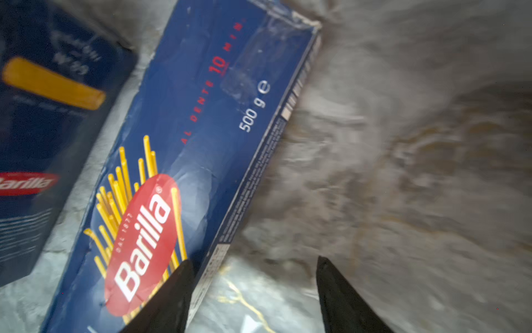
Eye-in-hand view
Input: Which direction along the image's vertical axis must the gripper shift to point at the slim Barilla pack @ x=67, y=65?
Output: Up.
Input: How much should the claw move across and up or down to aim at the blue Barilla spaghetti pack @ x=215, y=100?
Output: Left by 22 millimeters, up by 73 millimeters.
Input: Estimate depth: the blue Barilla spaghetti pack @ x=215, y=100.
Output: 95 millimeters.
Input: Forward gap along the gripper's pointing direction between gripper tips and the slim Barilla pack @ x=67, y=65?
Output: 53 millimeters.
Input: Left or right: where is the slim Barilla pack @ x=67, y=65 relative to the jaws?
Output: Left.
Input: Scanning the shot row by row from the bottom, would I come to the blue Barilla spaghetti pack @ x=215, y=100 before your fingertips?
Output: No.
